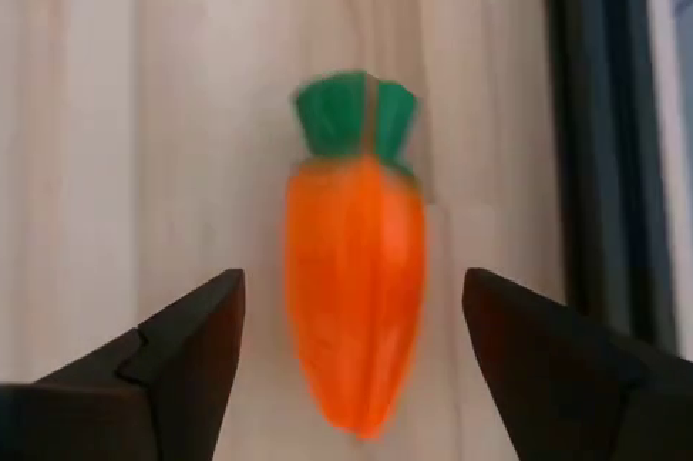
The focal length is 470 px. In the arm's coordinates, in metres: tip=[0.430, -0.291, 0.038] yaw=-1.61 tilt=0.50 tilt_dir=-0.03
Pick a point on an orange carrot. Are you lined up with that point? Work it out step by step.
Orange carrot: at (355, 298)
Spot straight below the gripper: (362, 286)
Gap right in the image ≈ -0.002 m
Gap up in the image ≈ -0.003 m
Image right, in the arm's axes = (cos(yaw), sin(yaw)) = (cos(-1.61), sin(-1.61)) = (-0.039, -0.999)
Image up, in the arm's axes = (-sin(yaw), cos(yaw)) = (0.999, -0.039)
Move = gap right × image right + gap up × image up = -0.002 × (-0.039, -0.999) + (-0.003) × (0.999, -0.039) = (-0.003, 0.002) m
Target = tip + move = (0.430, -0.291) + (-0.003, 0.002) = (0.427, -0.289) m
Distance to move = √((-0.003)² + 0.002²) = 0.004 m
Lined up (within 0.02 m)? 0.004 < 0.02, so yes
